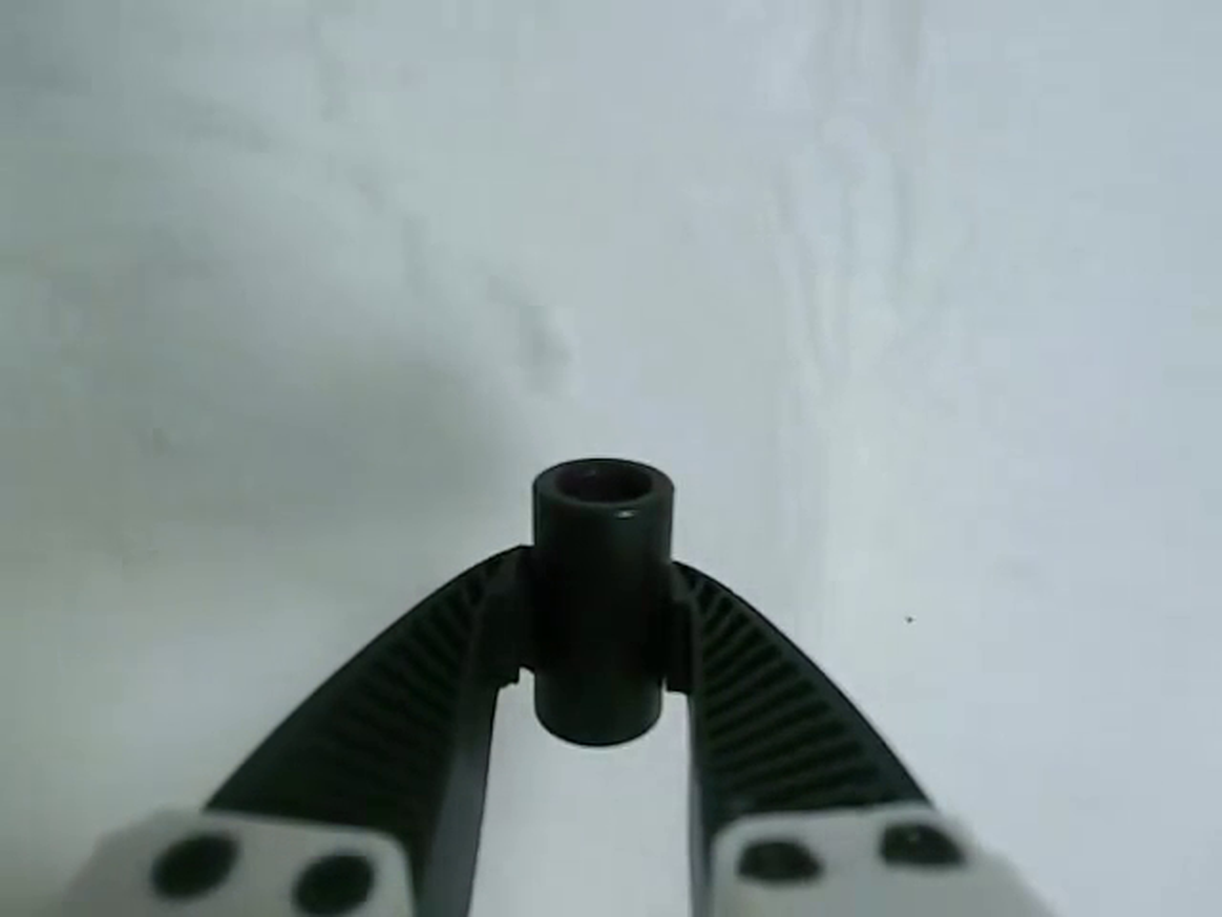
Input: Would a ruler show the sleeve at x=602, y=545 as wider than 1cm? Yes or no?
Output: yes
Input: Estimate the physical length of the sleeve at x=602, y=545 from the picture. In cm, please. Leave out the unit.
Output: 4.2
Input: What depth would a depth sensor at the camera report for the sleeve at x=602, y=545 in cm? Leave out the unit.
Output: 11.4
